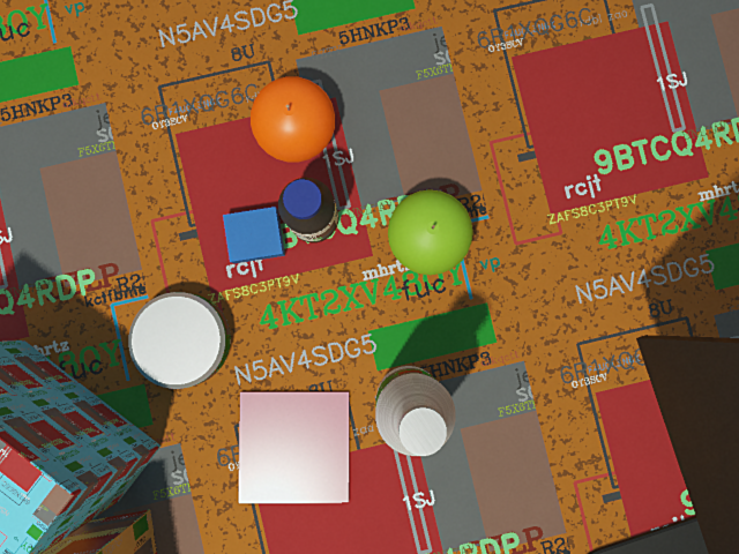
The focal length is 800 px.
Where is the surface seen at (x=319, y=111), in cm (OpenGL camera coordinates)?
(-4.3, 14.3, -69.2)

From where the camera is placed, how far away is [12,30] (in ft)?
2.500

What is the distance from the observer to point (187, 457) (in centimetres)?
73.6

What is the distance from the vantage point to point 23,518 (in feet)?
1.721

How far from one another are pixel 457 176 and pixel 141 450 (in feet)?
1.224

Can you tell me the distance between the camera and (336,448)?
730mm

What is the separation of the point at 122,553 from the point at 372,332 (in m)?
0.278

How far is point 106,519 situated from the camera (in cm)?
72.0

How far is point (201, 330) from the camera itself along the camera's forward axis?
70.8 cm

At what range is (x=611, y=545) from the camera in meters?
0.723

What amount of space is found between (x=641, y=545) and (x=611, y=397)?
133mm

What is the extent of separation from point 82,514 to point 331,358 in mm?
247

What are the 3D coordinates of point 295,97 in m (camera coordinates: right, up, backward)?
(-0.063, 0.153, -0.687)

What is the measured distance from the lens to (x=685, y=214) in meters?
0.746

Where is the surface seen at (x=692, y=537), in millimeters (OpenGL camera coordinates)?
(291, -235, -718)

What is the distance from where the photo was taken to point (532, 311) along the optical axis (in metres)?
0.742
